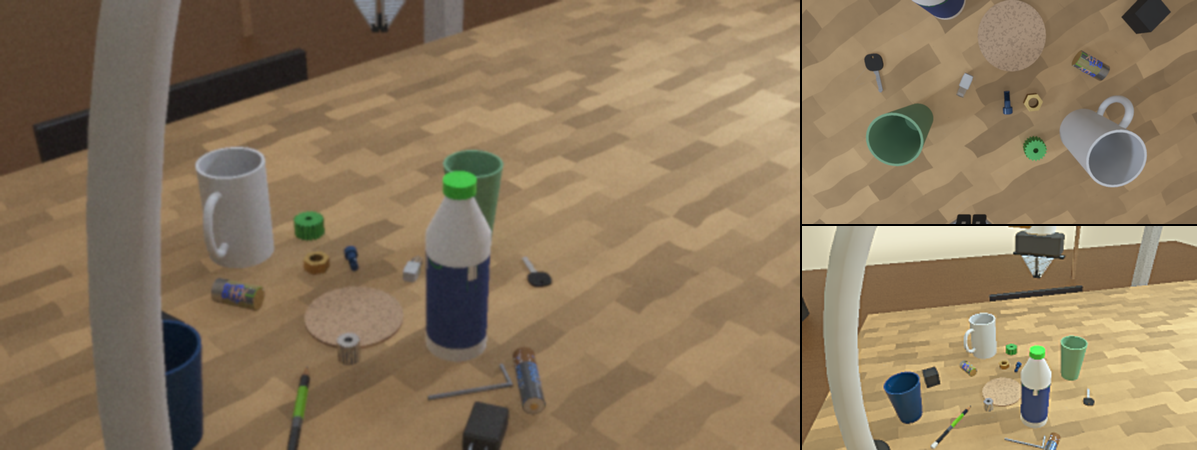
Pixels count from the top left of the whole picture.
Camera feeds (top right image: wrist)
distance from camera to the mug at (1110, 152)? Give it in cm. That's 37.6 centimeters.
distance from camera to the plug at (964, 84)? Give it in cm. That's 37.4 centimeters.
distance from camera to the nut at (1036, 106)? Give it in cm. That's 39.0 centimeters.
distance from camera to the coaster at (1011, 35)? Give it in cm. That's 37.0 centimeters.
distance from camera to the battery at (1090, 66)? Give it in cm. That's 36.4 centimeters.
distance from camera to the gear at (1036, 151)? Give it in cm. That's 40.3 centimeters.
